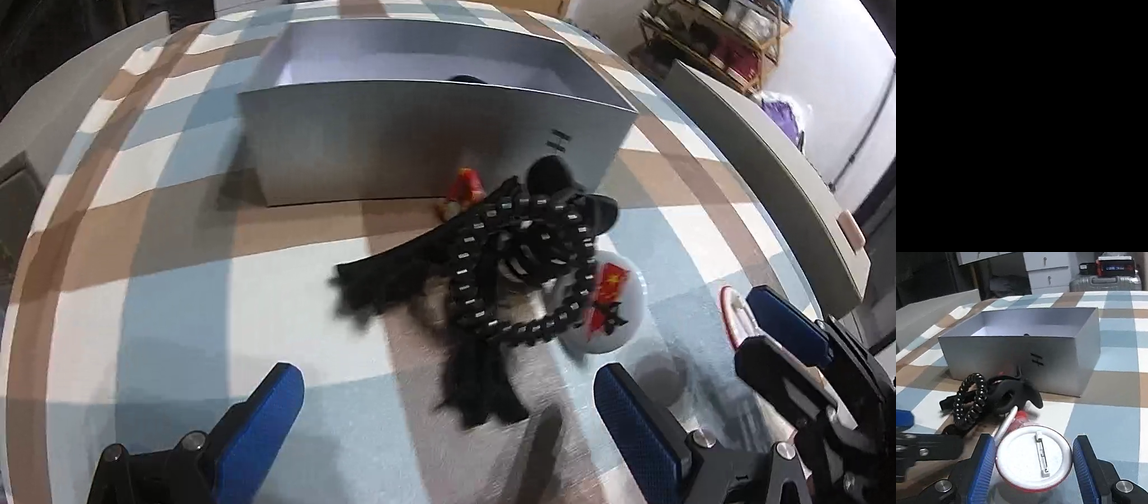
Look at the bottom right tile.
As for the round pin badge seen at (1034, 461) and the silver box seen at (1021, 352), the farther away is the silver box.
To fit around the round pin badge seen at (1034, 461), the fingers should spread 1.6 inches.
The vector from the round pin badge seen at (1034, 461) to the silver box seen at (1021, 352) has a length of 5.2 inches.
